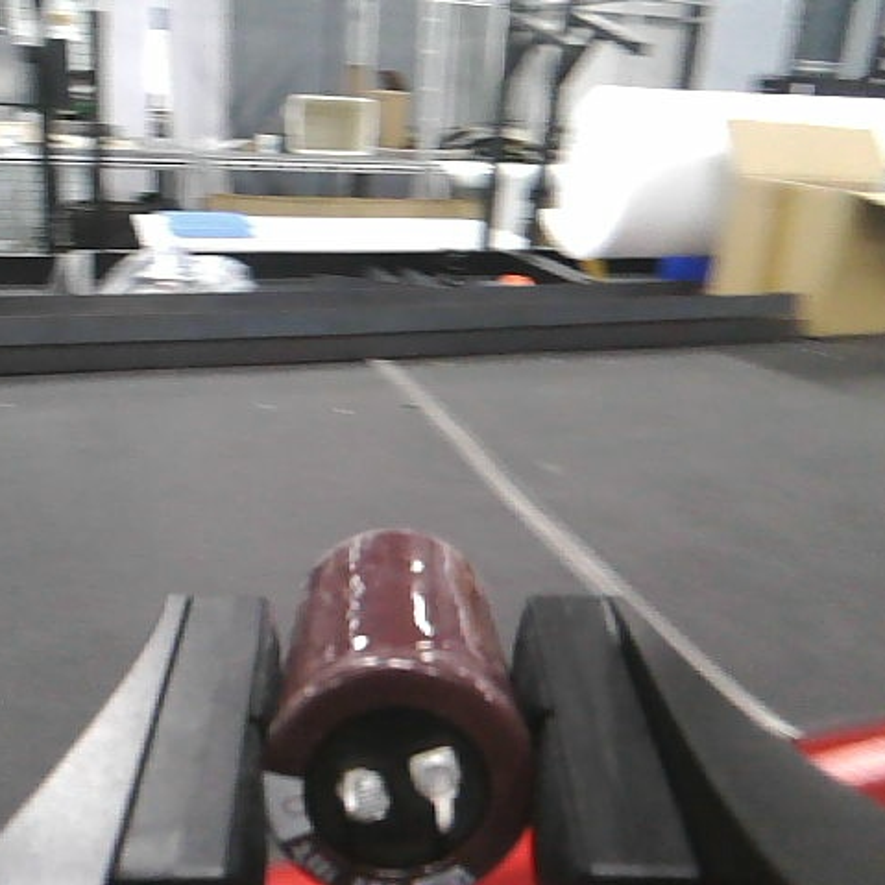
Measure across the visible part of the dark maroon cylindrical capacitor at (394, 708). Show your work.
Actual size ~ 2.5 cm
Edge pixels: (276, 708), (520, 708)
Size in pixels = 520 - 276 = 244 px
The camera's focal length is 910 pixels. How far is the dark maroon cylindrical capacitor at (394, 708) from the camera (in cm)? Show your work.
Depth = focal length * actual size / size in pixels = 910 * 2.5 / 244 = 9.3 cm
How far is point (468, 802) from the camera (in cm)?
9.5
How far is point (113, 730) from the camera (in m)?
0.09
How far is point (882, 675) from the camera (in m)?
0.72
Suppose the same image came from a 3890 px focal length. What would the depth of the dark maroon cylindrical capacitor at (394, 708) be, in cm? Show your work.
Depth = focal length * actual size / size in pixels = 3890 * 2.5 / 244 = 39.9 cm
